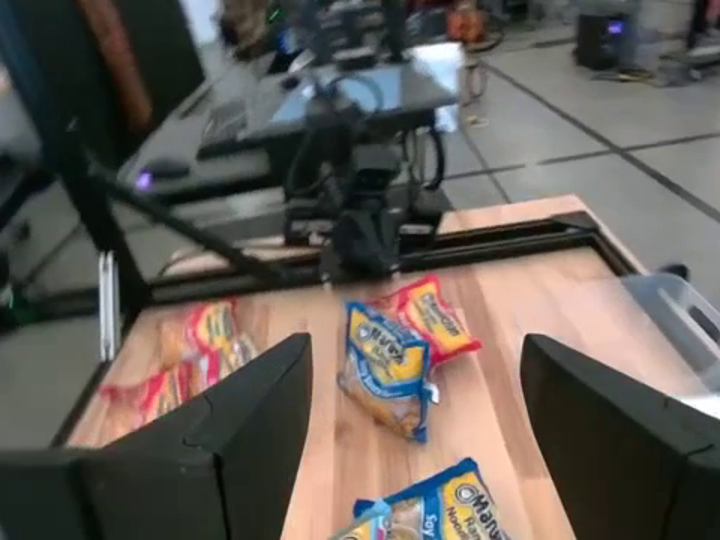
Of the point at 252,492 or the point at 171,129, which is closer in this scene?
the point at 252,492

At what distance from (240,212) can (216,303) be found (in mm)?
540

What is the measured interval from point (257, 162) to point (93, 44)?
9.229 feet

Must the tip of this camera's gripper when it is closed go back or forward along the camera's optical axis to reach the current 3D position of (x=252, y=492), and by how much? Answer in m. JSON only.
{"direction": "back", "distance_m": 0.040}

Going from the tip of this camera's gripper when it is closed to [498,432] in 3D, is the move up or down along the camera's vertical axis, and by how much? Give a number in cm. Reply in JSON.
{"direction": "down", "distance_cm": 15.2}

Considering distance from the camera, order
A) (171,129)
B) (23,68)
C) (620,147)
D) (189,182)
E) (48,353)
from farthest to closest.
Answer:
(620,147)
(171,129)
(189,182)
(48,353)
(23,68)

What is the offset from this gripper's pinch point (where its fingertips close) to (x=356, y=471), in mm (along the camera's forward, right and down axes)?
(378, -17, 185)

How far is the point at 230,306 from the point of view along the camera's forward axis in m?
0.79

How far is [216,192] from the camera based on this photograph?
4.157 ft

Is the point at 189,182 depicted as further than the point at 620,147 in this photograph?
No

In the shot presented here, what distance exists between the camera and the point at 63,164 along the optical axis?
0.68 metres

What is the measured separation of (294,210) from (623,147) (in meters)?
3.09

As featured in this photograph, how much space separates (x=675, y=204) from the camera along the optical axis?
2368mm

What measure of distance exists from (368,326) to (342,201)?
5.83 inches

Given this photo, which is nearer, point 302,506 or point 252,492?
point 252,492

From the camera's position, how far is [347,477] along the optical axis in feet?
1.58

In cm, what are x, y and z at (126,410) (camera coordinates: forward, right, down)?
(59.4, -28.5, 17.1)

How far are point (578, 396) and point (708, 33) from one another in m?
5.46

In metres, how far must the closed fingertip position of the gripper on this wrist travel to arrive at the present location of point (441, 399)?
0.47

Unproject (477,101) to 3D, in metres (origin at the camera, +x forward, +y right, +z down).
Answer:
(4.252, 1.047, -1.495)

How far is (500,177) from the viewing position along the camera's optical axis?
9.485 ft

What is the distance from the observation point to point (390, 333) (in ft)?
1.75

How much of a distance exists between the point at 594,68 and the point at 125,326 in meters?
4.93

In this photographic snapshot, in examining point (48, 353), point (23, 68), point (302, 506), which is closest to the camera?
point (302, 506)

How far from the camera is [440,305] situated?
2.071 feet

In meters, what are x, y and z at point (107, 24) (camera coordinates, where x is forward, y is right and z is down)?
(3.288, -1.705, -1.656)

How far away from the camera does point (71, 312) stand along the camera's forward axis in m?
0.89
